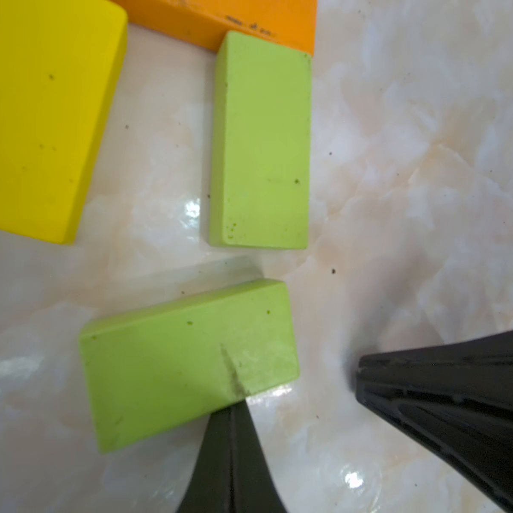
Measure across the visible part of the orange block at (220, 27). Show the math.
Actual span ≈ 5.4 cm
Edges: (147, 27), (315, 27)
Span in pixels = 315 − 147 = 168 px
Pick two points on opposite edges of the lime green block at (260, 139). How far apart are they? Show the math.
Actual span ≈ 5.9 cm
Edges: (258, 247), (263, 40)
Span in pixels = √((263 − 258)² + (247 − 40)²) = 207 px
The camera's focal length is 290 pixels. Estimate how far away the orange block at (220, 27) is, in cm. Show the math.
Distance from the camera = focal length × actual span / span in pixels = 290 × 5.4 / 168 = 9.3 cm
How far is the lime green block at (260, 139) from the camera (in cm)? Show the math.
Distance from the camera = focal length × actual span / span in pixels = 290 × 5.9 / 207 = 8.3 cm
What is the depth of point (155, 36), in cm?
9.1
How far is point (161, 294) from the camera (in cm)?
9.2
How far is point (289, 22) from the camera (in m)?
0.092
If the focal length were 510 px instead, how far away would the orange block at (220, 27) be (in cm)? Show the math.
Distance from the camera = focal length × actual span / span in pixels = 510 × 5.4 / 168 = 16.4 cm
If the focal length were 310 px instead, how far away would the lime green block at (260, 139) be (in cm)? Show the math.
Distance from the camera = focal length × actual span / span in pixels = 310 × 5.9 / 207 = 8.8 cm
